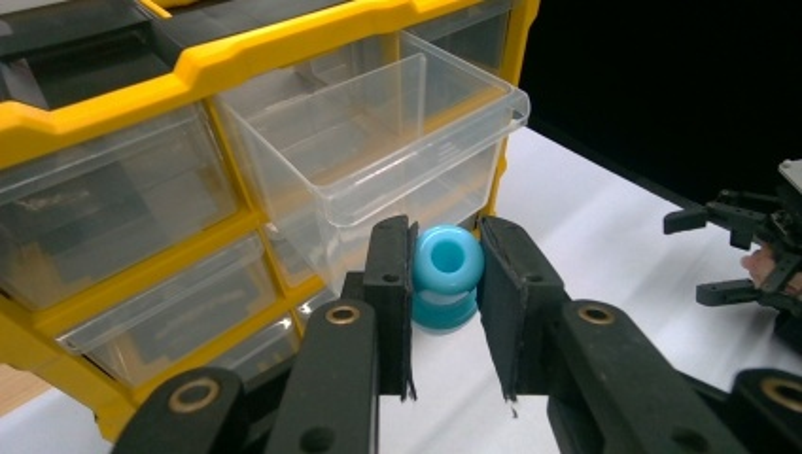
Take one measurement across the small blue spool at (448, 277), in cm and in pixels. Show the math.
Actual size ≈ 2.6 cm
Opposite edges: (448, 226), (448, 330)
Size in pixels = 330 − 226 = 104 px
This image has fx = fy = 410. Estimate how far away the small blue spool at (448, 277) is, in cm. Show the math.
Distance = focal length × actual size / size in pixels = 410 × 2.6 / 104 = 10.2 cm
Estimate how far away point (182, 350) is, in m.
0.284
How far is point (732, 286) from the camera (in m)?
0.347
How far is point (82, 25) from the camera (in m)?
0.213
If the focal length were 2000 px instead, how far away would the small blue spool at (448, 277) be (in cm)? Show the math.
Distance = focal length × actual size / size in pixels = 2000 × 2.6 / 104 = 50.0 cm
